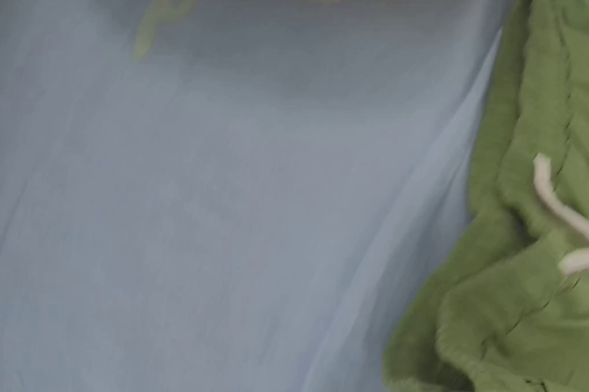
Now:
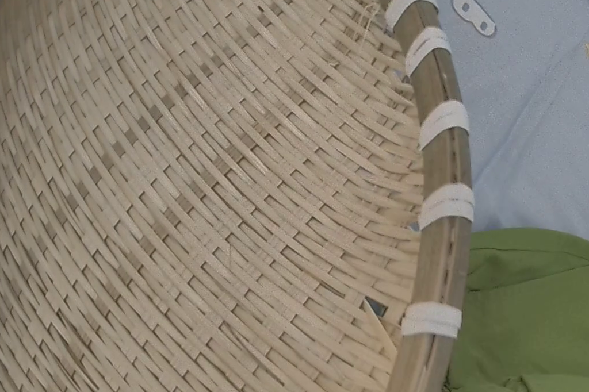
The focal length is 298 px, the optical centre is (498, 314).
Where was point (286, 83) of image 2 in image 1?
moved
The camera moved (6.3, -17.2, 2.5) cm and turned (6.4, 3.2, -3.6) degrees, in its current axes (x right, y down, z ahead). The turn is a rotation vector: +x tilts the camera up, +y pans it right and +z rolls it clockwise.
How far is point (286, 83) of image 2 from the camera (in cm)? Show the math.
Match in image 1: it moved, so can't triangulate
Estimated depth ≈ 8.9 cm
